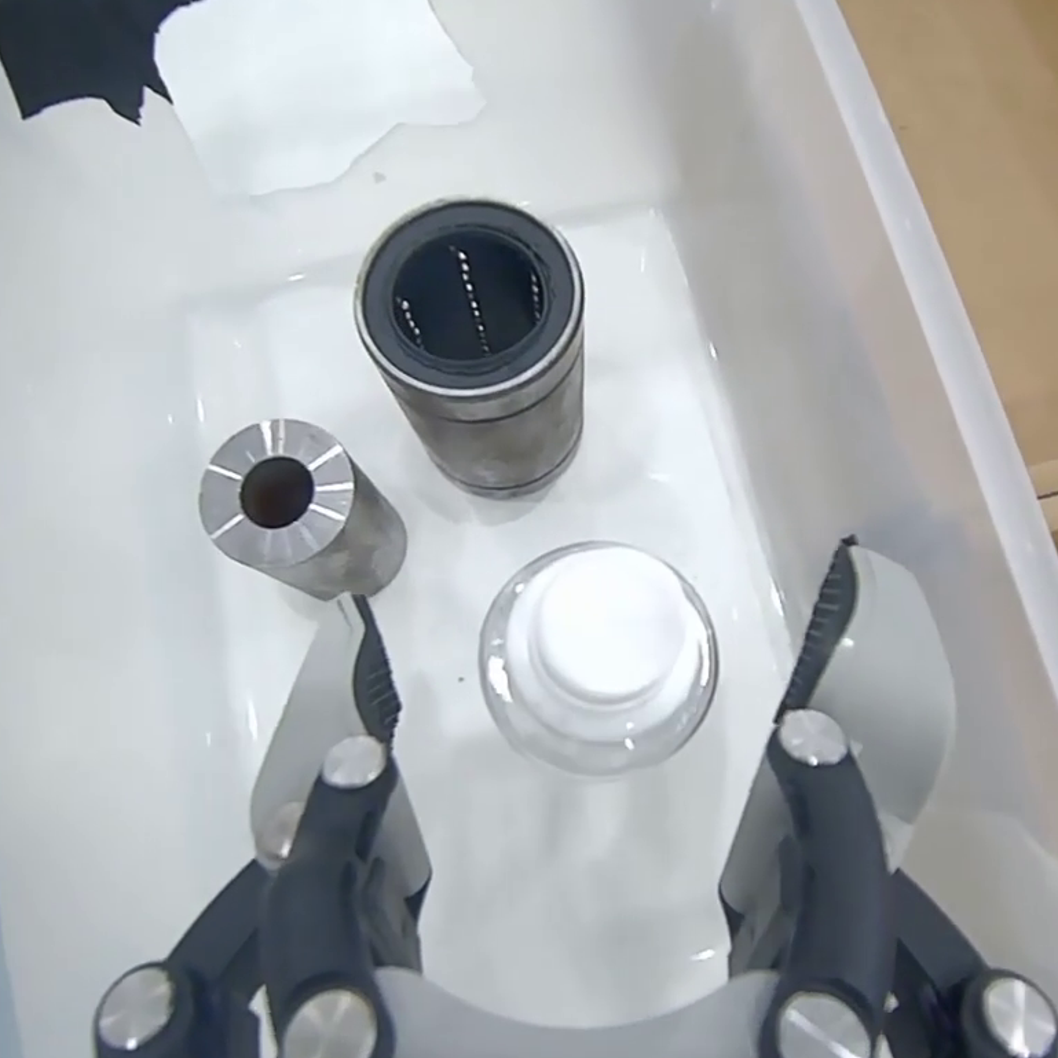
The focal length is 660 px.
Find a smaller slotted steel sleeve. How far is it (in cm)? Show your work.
Pixel: (299, 511)
Edges: (272, 577), (340, 442)
Apparent size = √((340 - 272)² + (577 - 442)²) = 151 px
Actual size ≈ 3.6 cm
Distance from the camera = focal length × actual size / apparent size = 660 × 3.6 / 151 = 15.7 cm
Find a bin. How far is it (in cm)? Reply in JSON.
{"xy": [959, 344], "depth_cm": 11.8}
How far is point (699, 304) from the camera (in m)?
0.217
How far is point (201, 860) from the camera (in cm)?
18.5
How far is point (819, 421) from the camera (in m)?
0.164
